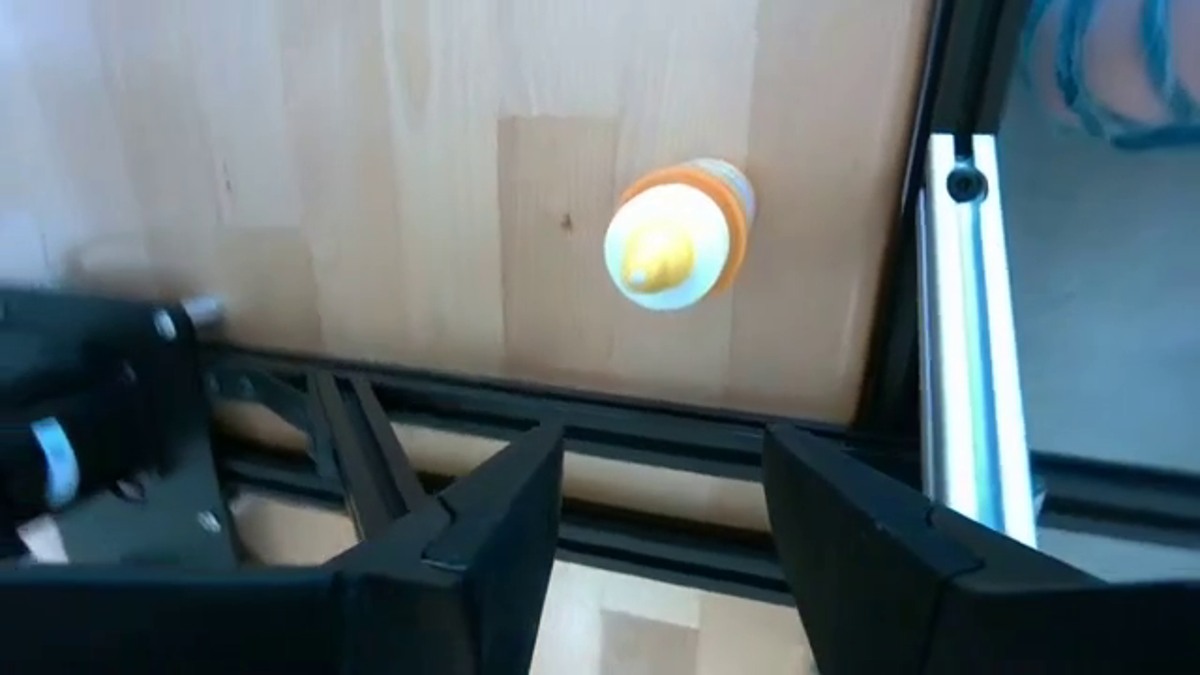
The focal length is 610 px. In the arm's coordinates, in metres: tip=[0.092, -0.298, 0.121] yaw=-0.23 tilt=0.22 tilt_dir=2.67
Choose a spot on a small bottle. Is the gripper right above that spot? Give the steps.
Small bottle: at (677, 235)
Spot straight below the gripper: (708, 294)
Gap right in the picture ~ -0.002 m
Gap up in the picture ~ 0.034 m
Picture right, in the arm's axes = (cos(yaw), sin(yaw)) = (cos(-0.23), sin(-0.23)) = (0.974, -0.228)
Picture up, in the arm's axes = (-sin(yaw), cos(yaw)) = (0.228, 0.974)
Move = gap right * picture right + gap up * picture up = -0.002 * (0.974, -0.228) + 0.034 * (0.228, 0.974) = (0.006, 0.034) m
New position = tip + move = (0.092, -0.298) + (0.006, 0.034) = (0.098, -0.264) m
Length of the move = sqrt(0.006**2 + 0.034**2) = 0.035 m
Lined up (within 0.02 m)? 0.035 >= 0.02, so no
